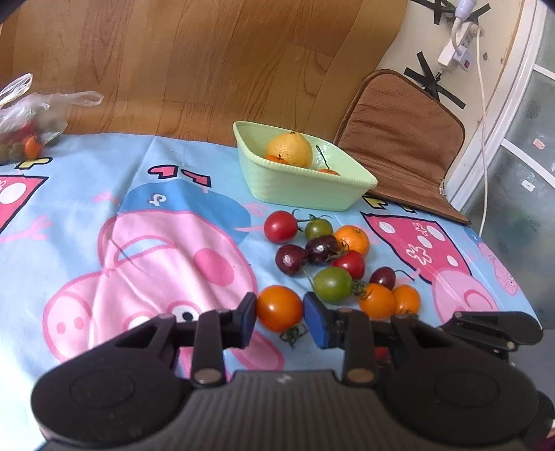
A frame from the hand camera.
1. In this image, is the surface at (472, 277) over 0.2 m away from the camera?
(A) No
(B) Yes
(B) Yes
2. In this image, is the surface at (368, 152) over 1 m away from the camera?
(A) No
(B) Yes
(A) No
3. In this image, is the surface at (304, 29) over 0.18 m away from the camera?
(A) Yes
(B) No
(A) Yes
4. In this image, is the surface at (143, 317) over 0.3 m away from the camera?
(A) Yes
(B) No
(B) No
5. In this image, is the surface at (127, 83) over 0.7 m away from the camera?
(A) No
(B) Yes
(A) No
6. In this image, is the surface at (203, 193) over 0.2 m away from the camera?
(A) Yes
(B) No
(A) Yes
